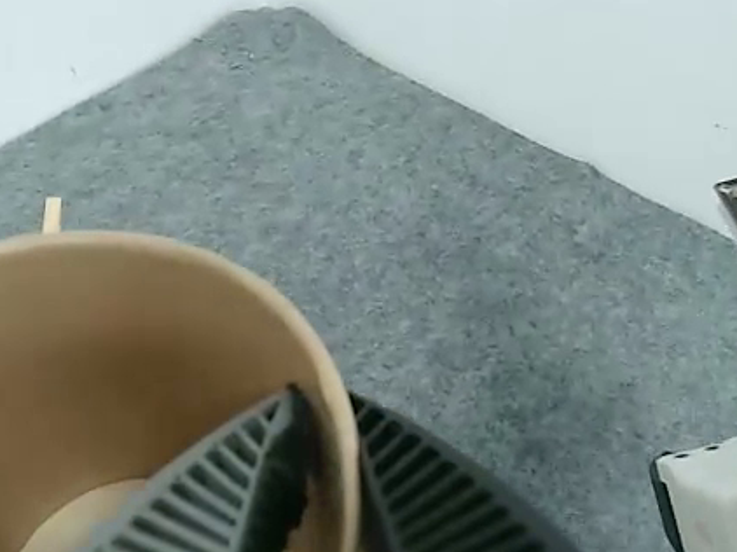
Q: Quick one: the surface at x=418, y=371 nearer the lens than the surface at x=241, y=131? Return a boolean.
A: True
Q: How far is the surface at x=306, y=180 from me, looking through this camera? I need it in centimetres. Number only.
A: 53.7
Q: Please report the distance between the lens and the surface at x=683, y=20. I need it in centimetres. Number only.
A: 48.9
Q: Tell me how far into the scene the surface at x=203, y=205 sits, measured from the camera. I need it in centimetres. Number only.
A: 52.6
